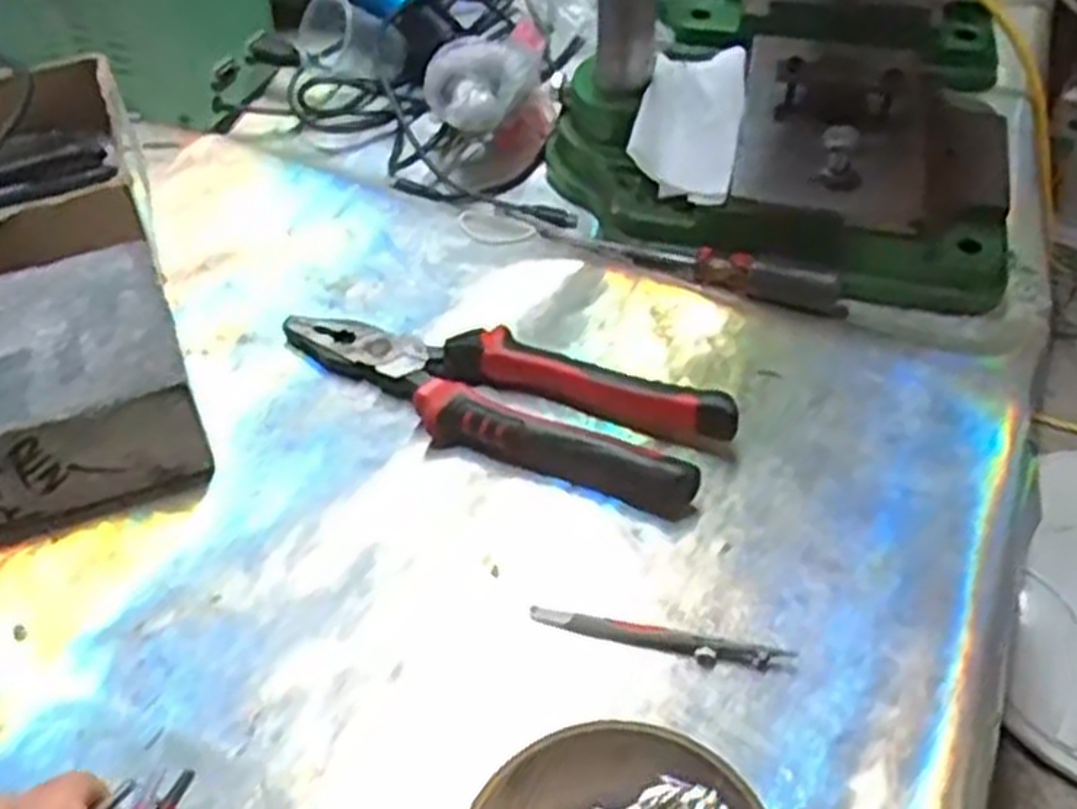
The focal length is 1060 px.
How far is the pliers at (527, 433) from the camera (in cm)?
49.6
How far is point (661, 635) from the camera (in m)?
0.420
